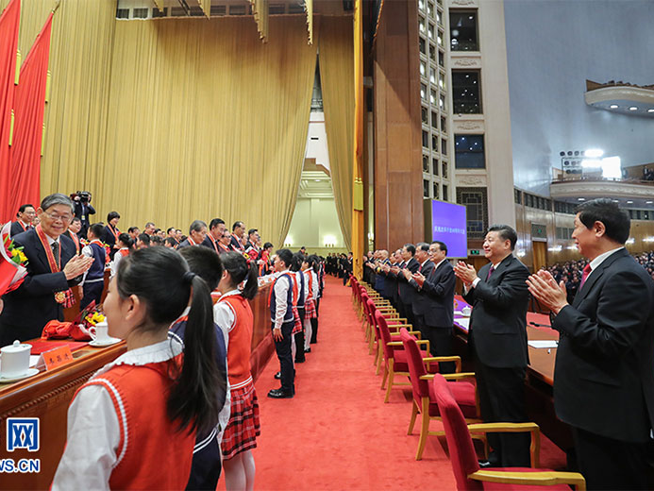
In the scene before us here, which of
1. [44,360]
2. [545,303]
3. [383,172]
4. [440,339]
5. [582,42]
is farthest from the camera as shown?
[582,42]

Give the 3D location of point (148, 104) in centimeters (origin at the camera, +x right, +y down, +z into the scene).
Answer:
(-562, -443, 1045)

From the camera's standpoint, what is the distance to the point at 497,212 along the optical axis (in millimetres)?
11149

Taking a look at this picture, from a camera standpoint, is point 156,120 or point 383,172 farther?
point 156,120

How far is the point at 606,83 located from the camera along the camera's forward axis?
47.0ft

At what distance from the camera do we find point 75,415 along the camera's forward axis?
0.55 m

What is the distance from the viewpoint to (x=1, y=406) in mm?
807

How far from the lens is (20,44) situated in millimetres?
7736

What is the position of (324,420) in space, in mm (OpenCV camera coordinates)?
(-31, 1301, 2574)

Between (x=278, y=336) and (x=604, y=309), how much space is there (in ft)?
7.05

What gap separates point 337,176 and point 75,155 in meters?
7.60

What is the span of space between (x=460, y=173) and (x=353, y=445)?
1057 cm

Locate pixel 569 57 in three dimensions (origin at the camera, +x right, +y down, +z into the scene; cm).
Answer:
(936, -733, 1419)

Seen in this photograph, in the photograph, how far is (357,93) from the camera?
8.28m

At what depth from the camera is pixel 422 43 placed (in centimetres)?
1035

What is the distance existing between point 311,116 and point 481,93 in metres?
5.43

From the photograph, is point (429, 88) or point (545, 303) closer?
point (545, 303)

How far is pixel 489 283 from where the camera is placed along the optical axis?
2.07 metres

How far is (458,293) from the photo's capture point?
1093 centimetres

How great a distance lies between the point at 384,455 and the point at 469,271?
4.02ft

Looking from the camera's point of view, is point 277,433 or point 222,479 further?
point 277,433

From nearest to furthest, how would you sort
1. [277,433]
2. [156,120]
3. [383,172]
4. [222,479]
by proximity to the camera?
1. [222,479]
2. [277,433]
3. [383,172]
4. [156,120]

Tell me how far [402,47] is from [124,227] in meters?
9.22
